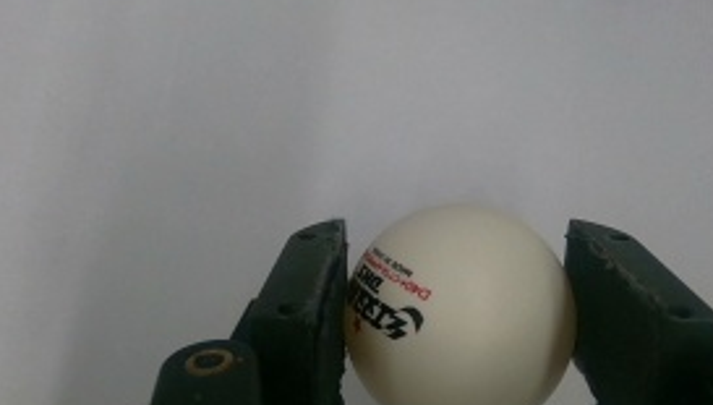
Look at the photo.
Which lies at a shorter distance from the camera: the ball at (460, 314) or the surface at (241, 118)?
The ball at (460, 314).

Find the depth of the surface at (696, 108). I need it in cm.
15 cm.

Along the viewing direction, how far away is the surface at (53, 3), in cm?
18 cm.

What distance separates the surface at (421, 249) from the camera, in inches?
3 in.

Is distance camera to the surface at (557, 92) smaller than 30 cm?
Yes.

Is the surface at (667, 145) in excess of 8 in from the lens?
No.

